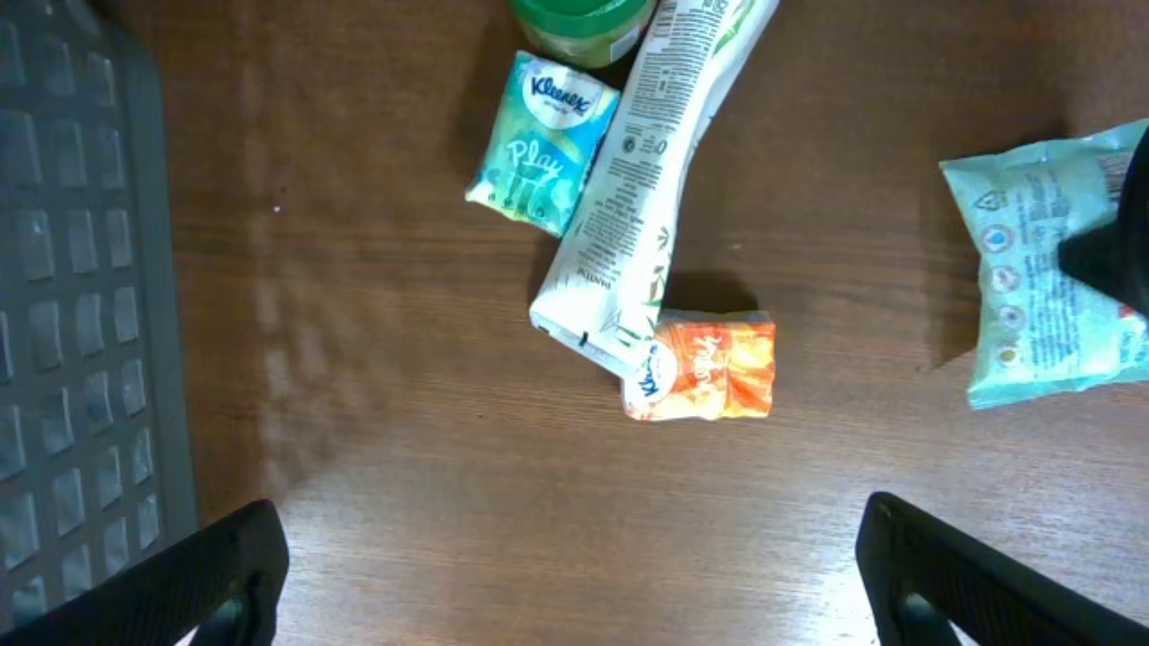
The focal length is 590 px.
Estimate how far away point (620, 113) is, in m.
0.27
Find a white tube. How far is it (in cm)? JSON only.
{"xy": [596, 305], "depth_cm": 28.0}
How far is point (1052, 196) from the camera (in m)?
0.25
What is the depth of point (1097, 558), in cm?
32.1
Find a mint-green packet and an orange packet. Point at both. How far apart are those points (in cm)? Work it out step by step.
Mint-green packet: pixel (1063, 341), depth ≈ 25.5 cm
Orange packet: pixel (704, 377), depth ≈ 29.2 cm
Difference across the image ≈ 15.3 cm
Depth difference = 29.2 - 25.5 = 3.7 cm
Distance = sqrt(difference across the image^2 + depth difference^2) = sqrt(15.3^2 + 3.7^2) = 15.7 cm
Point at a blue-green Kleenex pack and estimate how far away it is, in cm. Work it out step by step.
Position in the image: (557, 110)
Edge pixels: (516, 219), (570, 70)
Apparent size = sqrt((570 - 516)^2 + (219 - 70)^2) = 158 px
Real size ≈ 7.2 cm
Depth = focal length * real size / apparent size = 590 * 7.2 / 158 = 26.9 cm
